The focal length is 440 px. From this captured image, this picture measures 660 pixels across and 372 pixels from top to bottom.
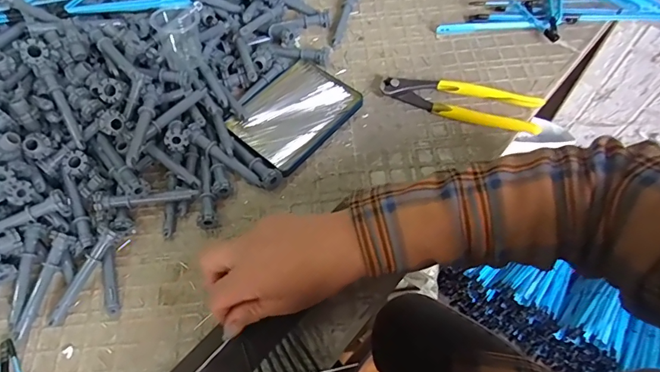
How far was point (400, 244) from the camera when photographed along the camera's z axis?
0.311 meters

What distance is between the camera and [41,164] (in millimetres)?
405

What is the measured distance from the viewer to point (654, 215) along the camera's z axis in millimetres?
266

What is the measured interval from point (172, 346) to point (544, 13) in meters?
0.530

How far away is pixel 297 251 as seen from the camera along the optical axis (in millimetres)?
318

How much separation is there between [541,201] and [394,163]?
16.6 cm

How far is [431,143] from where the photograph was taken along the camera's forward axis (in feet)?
1.486

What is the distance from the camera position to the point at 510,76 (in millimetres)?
489

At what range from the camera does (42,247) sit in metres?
0.396

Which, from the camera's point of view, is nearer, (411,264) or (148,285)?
(411,264)

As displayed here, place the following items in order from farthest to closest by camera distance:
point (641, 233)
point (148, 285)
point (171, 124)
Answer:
point (171, 124) > point (148, 285) > point (641, 233)

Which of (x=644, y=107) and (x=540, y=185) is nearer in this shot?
(x=540, y=185)

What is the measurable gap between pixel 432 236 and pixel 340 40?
1.019 feet

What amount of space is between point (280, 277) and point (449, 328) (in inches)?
14.30

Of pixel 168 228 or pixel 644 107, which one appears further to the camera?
pixel 644 107

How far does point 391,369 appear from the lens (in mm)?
656

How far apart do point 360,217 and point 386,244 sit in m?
0.026

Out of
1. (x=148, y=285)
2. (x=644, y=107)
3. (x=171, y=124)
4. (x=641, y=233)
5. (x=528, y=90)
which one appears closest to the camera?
(x=641, y=233)

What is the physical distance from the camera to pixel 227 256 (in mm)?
326

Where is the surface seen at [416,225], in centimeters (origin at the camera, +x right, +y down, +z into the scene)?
(6.0, 2.7, 30.7)

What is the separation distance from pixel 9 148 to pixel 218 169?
184 millimetres

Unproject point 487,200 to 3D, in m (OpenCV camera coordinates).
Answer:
(0.109, 0.010, 0.307)

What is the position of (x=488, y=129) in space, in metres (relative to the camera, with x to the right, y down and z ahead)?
(0.162, -0.058, 0.455)
